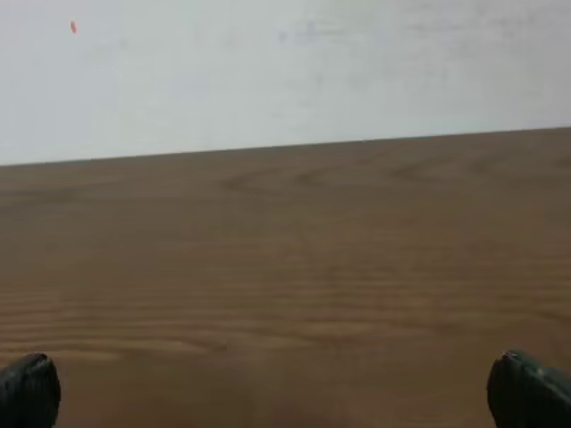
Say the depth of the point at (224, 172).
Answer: 55.2cm.
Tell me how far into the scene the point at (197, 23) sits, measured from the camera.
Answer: 53.1cm.
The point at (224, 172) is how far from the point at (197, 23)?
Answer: 17.5cm.
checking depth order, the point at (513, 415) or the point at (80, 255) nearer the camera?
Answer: The point at (513, 415).
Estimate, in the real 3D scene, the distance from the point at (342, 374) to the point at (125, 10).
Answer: 45.8cm.
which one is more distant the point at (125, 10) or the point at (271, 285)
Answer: The point at (125, 10).
